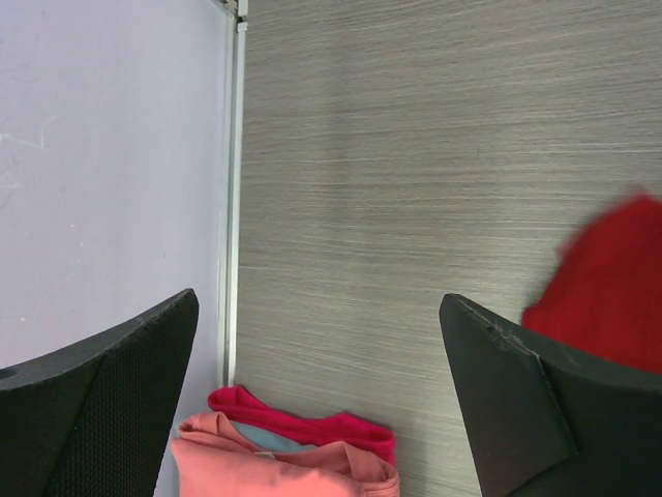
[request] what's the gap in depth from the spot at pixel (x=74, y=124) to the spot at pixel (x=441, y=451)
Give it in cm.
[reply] 5.6
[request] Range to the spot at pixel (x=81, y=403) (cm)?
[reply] 7.8
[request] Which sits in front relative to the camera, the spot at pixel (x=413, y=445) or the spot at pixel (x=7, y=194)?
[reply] spot at pixel (x=7, y=194)
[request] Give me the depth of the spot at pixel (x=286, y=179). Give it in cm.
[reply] 46.0
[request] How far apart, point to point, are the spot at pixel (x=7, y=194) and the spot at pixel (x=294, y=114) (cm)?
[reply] 27.5
